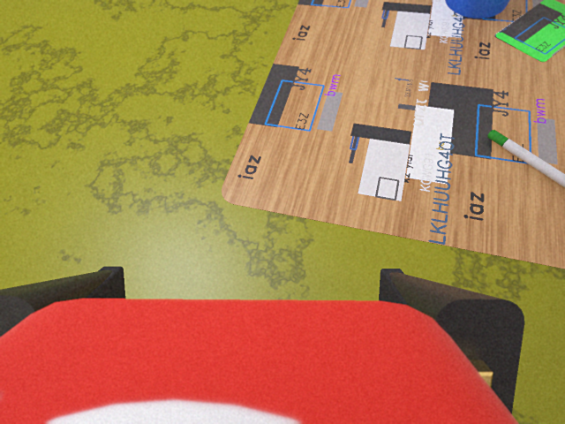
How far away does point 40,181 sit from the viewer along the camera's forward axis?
0.355 metres

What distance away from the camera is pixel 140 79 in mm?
412

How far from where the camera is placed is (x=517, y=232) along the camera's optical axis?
0.292 metres

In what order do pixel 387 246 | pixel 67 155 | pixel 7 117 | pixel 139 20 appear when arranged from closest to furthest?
1. pixel 387 246
2. pixel 67 155
3. pixel 7 117
4. pixel 139 20

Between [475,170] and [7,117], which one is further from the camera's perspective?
[7,117]

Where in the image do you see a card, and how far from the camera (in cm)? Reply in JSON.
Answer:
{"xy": [538, 31], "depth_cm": 39.5}

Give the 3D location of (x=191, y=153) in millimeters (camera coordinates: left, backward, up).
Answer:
(79, -356, 51)

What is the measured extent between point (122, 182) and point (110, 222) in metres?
0.038

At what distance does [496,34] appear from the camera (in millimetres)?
398

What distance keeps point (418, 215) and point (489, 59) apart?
0.613ft

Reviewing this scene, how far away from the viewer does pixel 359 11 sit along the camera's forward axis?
436 mm

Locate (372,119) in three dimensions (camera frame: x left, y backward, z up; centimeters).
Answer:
(-7.8, -35.8, 8.0)

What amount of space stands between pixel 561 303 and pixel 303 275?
168 millimetres

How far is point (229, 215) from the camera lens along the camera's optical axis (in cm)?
32.0

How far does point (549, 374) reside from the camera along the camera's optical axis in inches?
9.61

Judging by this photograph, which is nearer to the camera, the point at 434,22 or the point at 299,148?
the point at 299,148

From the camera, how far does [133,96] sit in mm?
399

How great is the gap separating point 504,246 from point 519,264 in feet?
0.051
